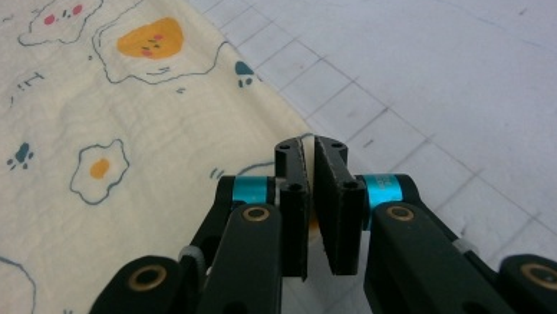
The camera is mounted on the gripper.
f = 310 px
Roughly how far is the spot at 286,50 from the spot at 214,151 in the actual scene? 60 mm.
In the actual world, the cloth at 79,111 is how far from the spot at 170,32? 65 mm.
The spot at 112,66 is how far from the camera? 173 mm.
